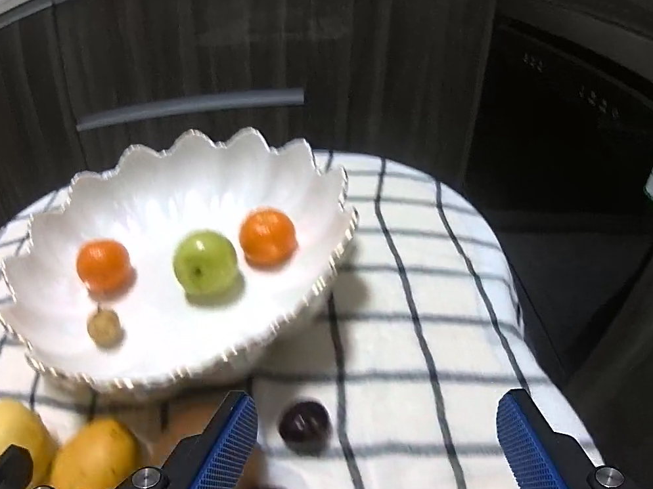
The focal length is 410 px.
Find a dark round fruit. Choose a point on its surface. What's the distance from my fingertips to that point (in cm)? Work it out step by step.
Where the fingertips would meet: pixel (379, 399), depth ≈ 12.9 cm
Dark round fruit: pixel (305, 423), depth ≈ 21.3 cm
Ahead = object depth - fingertip depth = 21.3 - 12.9 = 8.4 cm
Right of the fingertips ≈ -4.0 cm
Down from the fingertips ≈ 3.9 cm
Straight-line distance = sqrt(ahead^2 + right^2 + down^2) = sqrt(8.4^2 + (-4.0)^2 + 3.9^2) = 10.1 cm
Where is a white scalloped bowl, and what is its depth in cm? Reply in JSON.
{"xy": [156, 197], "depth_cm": 35.1}
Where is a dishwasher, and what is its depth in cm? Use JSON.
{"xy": [594, 118], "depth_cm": 47.3}
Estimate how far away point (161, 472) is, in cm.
7.2
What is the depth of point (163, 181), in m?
0.354
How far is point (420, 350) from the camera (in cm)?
28.1
